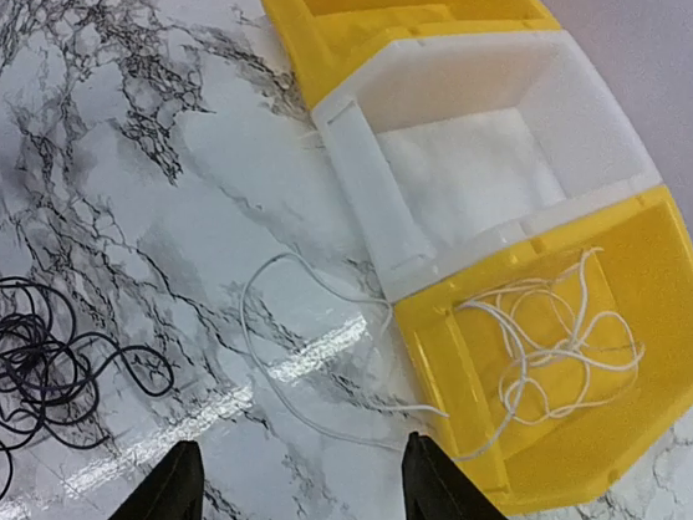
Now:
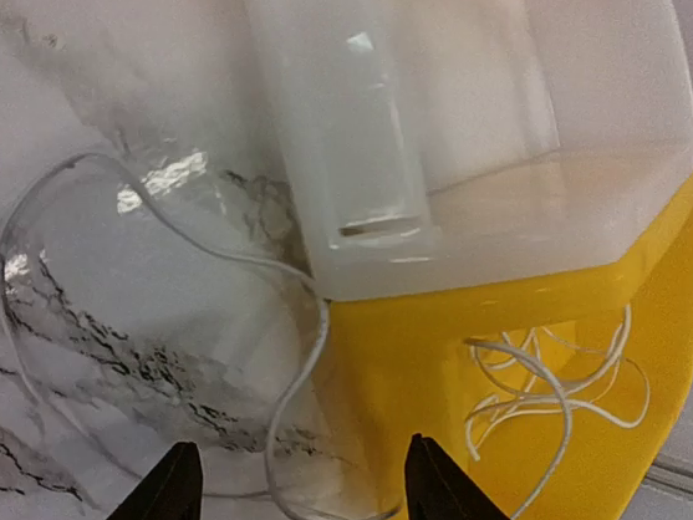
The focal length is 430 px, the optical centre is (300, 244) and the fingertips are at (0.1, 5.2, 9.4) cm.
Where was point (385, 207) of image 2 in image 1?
[405, 252]
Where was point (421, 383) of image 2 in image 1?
[438, 335]
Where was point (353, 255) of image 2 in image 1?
[396, 277]
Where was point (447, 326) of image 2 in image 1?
[439, 299]
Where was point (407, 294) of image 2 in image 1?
[420, 289]
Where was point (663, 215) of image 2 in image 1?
[580, 221]
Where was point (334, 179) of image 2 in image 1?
[384, 246]
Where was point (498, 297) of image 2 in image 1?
[457, 280]
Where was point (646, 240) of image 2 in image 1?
[543, 236]
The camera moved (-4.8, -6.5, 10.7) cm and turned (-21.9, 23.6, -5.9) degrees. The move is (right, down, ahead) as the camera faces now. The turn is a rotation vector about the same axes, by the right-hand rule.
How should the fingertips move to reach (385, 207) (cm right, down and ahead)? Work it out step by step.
Match in image 1: (405, 252)
Lens distortion: small
Without the rotation = (405, 252) rotated by (21.9, -23.6, 5.9) degrees = (232, 81)
Disparity in x = 232 − 385 = -153 px
Pixels from centre = 232 − 300 = -68 px
Depth = (focal length × move right − pixels from centre × move ahead) ÷ disparity = (430 × (-4.8) − (-68) × 10.7) ÷ (-153) = (-2064 − (-727.6)) ÷ (-153) = -1336.4 ÷ (-153) = 8.7 cm
Right of the camera = (x − centre x) × depth ÷ focal length = (385 − 300) × 8.7 ÷ 430 = 1.7 cm
Down from the camera = (y − centre y) × depth ÷ focal length = (207 − 244) × 8.7 ÷ 430 = -0.7 cm
From the fingertips = (right, down, depth) − fingertips = (1.7, -0.7, 8.7) − (0.1, 5.2, 9.4) = (1.6, -5.9, -0.7) cm
Between the fingers? no
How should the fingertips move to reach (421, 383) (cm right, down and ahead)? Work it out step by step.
Match in image 1: (438, 335)
Lens distortion: small
Without the rotation = (438, 335) rotated by (21.9, -23.6, 5.9) degrees = (253, 170)
Disparity in y = 170 − 383 = -213 px
Pixels from centre = 170 − 244 = -74 px
Depth = (focal length × move down − pixels from centre × move ahead) ÷ disparity = (430 × (-6.5) − (-74) × 10.7) ÷ (-213) = (-2795 − (-791.8)) ÷ (-213) = -2003.2 ÷ (-213) = 9.4 cm
Right of the camera ≈ 2.8 cm
Down from the camera ≈ 3.3 cm
From the fingertips = (right, down, depth) − fingertips = (2.8, 3.3, 9.4) − (0.1, 5.2, 9.4) = (2.7, -1.9, 0.0) cm
Between the fingers? maybe
